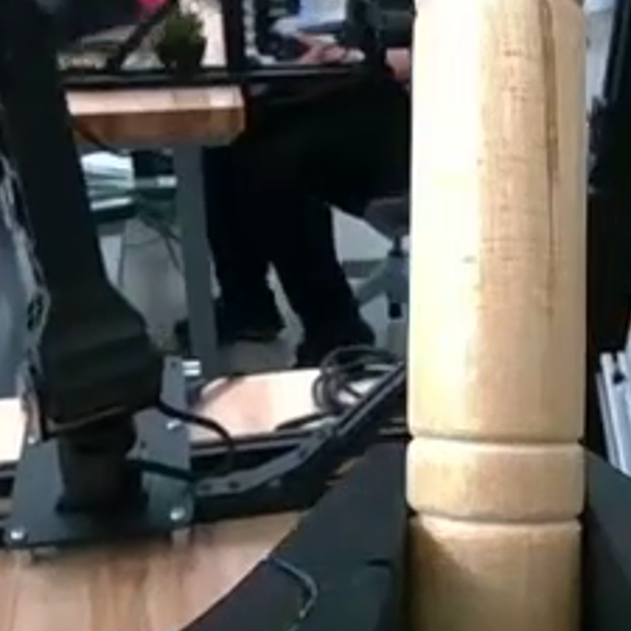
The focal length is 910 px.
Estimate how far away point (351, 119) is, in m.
1.778
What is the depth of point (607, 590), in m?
0.083
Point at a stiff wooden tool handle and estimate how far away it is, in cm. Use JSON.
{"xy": [492, 256], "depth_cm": 9.0}
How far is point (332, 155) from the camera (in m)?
1.811
